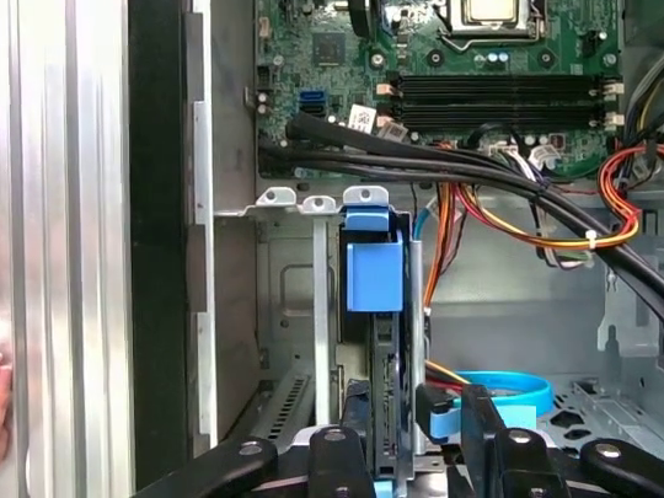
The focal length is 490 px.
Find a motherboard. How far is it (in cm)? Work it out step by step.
Pixel: (419, 25)
Edges: (256, 41), (619, 41)
Size in pixels = 619 - 256 = 363 px
True size ≈ 24.6 cm
Distance = focal length × true size / size in pixels = 490 × 24.6 / 363 = 33.2 cm
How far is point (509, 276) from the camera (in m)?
0.346
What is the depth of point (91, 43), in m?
0.341
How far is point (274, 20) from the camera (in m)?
0.325
